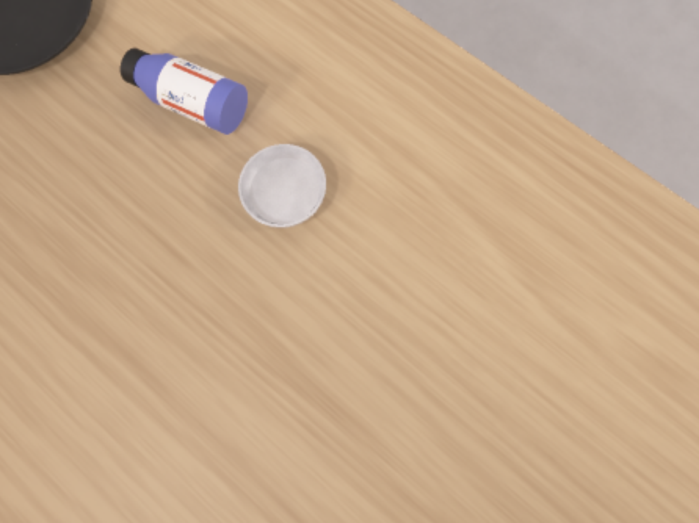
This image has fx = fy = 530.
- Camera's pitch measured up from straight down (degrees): 14°
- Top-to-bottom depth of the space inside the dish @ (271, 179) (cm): 1.3 cm
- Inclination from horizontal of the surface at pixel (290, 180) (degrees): 0°
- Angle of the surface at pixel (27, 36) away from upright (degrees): 90°
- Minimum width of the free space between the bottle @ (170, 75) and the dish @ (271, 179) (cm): 3.3 cm
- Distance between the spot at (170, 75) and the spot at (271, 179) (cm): 11.5 cm
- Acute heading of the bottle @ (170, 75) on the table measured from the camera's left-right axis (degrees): 26°
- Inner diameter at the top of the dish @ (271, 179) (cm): 6.7 cm
